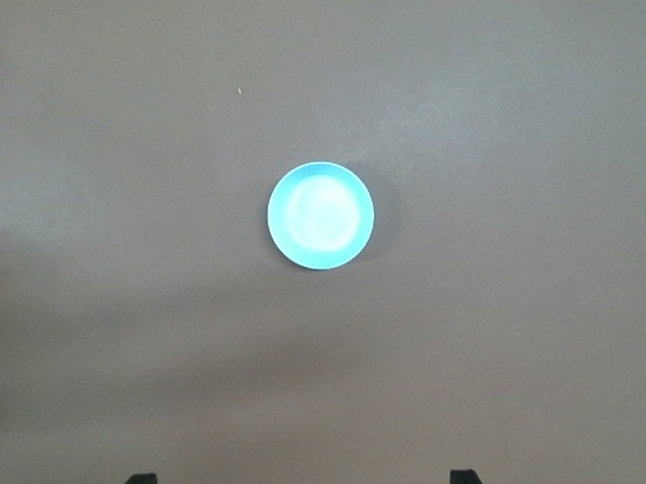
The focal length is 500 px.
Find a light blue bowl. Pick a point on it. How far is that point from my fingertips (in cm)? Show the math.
Where the fingertips would meet: pixel (305, 479), depth ≈ 16.4 cm
Light blue bowl: pixel (322, 208), depth ≈ 58.4 cm
Ahead = object depth − fingertip depth = 58.4 − 16.4 = 42.0 cm
Right of the fingertips ≈ -0.7 cm
Down from the fingertips ≈ -16.7 cm
Distance = √(ahead² + right² + down²) = √(42.0² + (-0.7)² + (-16.7)²) = 45.2 cm
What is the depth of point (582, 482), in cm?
66.2
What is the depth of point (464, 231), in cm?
59.7
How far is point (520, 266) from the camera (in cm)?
60.4
